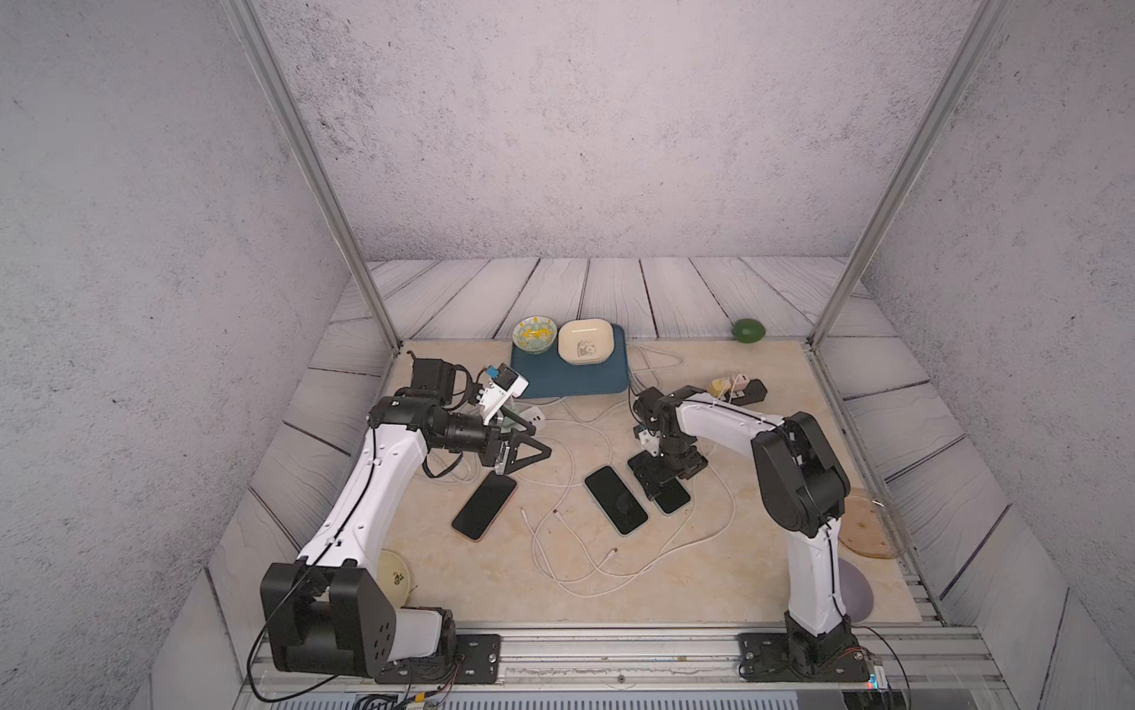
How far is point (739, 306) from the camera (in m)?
1.20
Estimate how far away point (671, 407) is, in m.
0.73
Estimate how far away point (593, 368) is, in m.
1.13
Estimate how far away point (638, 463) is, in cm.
91.1
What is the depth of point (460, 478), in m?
0.96
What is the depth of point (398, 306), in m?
1.19
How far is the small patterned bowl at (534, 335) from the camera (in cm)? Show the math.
Opposite edges: (512, 335), (557, 335)
Actual size ~ 12.0 cm
Apparent size = 557 - 512 = 45 px
Focal length ~ 450 px
Depth = focal length * actual size / apparent size = 450 * 12.0 / 45 = 120.0 cm
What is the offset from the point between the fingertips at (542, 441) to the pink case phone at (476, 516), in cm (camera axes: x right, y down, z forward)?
-15.0, 18.1, 17.9
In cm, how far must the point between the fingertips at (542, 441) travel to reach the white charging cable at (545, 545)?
26.7
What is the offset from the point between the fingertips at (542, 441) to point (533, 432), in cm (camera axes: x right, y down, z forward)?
-1.9, -0.9, 4.2
